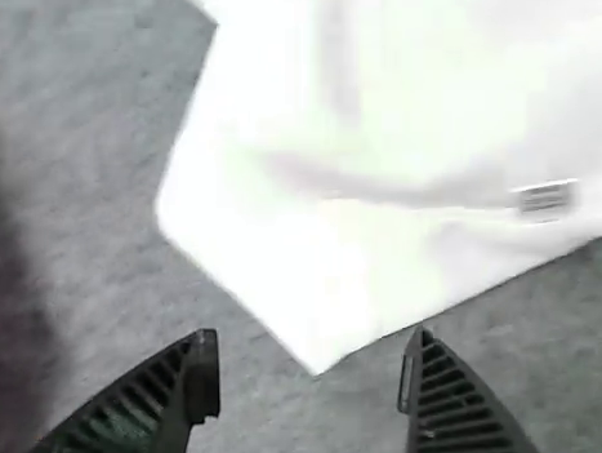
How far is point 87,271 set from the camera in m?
0.182

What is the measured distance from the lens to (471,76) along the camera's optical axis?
0.594 ft

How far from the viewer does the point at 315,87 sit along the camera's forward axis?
0.588ft

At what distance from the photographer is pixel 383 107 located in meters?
0.181

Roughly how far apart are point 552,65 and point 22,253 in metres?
0.171

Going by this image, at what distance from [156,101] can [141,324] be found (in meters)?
0.071

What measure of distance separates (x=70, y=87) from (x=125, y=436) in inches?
4.85

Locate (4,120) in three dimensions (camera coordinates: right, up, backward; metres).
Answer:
(-0.093, 0.033, -0.178)

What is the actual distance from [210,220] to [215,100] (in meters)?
0.037

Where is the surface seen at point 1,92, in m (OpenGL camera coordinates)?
(-0.093, 0.042, -0.177)

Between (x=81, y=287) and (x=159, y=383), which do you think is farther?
(x=81, y=287)

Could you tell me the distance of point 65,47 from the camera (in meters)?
0.177

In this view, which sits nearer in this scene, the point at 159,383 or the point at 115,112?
the point at 159,383

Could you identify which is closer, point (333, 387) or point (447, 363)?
point (447, 363)

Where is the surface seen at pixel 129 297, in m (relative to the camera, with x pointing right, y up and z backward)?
(-0.055, -0.023, -0.183)

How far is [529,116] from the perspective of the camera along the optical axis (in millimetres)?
183

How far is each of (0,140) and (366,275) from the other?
12.3 cm

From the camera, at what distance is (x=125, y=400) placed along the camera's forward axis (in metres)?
0.100

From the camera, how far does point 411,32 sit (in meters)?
0.179

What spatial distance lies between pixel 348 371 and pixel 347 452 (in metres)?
0.028

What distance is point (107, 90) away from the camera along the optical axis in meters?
0.178
